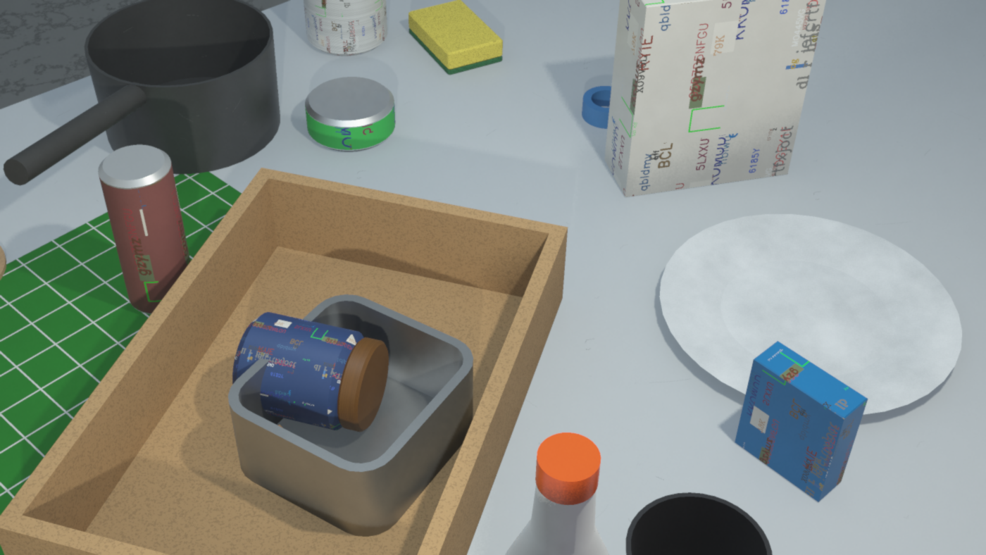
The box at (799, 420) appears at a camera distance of 81.0cm.
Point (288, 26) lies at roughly 131.6cm from the camera.
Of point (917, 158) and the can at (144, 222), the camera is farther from point (917, 158).
